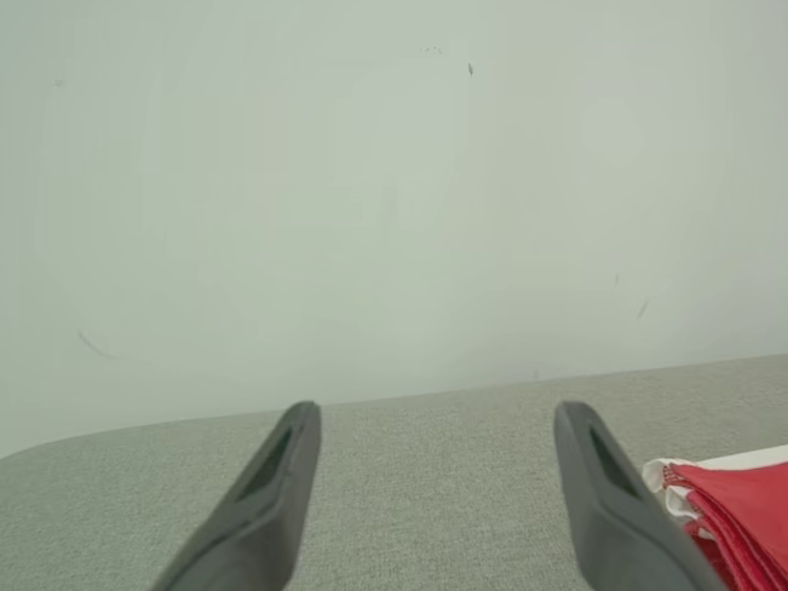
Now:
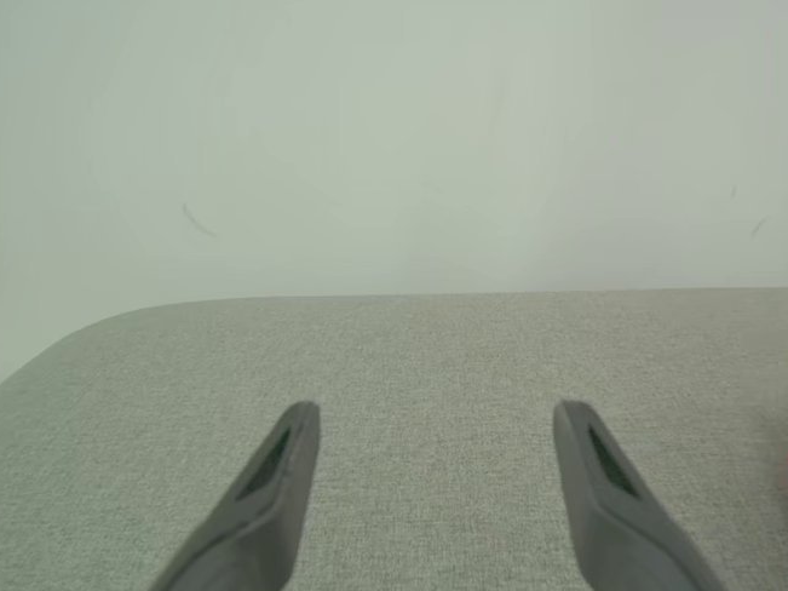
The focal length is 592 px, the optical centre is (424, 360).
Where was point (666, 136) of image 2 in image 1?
[547, 234]
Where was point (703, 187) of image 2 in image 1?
[587, 276]
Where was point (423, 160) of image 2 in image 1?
[321, 271]
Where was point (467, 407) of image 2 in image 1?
[368, 534]
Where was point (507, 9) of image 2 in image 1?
[388, 131]
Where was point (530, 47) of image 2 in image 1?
[413, 164]
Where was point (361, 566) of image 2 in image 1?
out of view
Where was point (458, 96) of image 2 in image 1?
[349, 210]
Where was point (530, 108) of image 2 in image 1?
[419, 217]
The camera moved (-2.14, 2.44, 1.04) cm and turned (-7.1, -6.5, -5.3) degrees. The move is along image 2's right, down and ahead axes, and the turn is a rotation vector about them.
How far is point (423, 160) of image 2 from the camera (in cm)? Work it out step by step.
Same point in image 1: (321, 271)
Lens distortion: small
Without the rotation = (321, 271) rotated by (7.1, 6.5, 5.3) degrees = (399, 190)
Shift in y = 190 − 160 = 30 px
Pixels from centre = 190 − 360 = -170 px
Depth = (focal length × move down − pixels from centre × move ahead) / shift = (592 × 2.44 − (-170) × 1.04) / 30 = (1444.48 − (-176.8)) / 30 = 1621.28 / 30 = 54.0 cm
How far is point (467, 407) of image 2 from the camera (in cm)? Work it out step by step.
Same point in image 1: (368, 534)
Lens distortion: small
Without the rotation = (368, 534) rotated by (7.1, 6.5, 5.3) degrees = (424, 453)
Shift in y = 453 − 407 = 46 px
Pixels from centre = 453 − 360 = 93 px
Depth = (focal length × move down − pixels from centre × move ahead) / shift = (592 × 2.44 − 93 × 1.04) / 46 = (1444.48 − 96.72) / 46 = 1347.76 / 46 = 29.3 cm
